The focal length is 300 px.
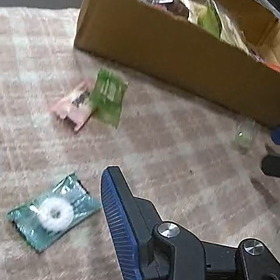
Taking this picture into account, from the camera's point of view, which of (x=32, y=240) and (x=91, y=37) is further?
(x=91, y=37)

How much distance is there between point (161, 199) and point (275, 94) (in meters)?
0.151

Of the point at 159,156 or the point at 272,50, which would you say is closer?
the point at 159,156

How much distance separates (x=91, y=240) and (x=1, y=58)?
0.138m

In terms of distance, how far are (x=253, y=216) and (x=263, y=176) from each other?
0.155 ft

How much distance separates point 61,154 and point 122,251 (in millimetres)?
97

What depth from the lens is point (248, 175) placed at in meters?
0.239

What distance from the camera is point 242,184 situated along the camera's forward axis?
0.752 feet

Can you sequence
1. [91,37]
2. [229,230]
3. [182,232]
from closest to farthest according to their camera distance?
[182,232] < [229,230] < [91,37]

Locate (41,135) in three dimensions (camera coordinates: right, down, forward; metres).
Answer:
(-0.058, -0.003, 0.170)

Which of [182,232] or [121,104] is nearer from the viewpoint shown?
[182,232]

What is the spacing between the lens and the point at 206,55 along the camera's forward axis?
8.82 inches

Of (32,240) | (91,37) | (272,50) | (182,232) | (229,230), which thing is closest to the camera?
(182,232)

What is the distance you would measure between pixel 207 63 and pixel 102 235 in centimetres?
15.3

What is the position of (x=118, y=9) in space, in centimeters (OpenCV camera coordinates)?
(-1.2, -9.1, 19.6)

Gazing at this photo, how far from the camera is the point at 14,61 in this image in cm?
19.1

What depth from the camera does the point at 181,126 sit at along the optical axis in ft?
0.762

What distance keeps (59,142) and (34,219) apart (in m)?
0.052

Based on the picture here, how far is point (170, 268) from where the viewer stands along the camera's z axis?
0.072 meters

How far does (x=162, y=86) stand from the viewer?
0.250 m

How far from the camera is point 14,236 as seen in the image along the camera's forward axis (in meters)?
0.131

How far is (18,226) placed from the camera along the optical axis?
13.2cm

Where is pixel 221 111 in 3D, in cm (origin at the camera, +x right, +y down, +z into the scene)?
(7.7, -2.4, 27.0)
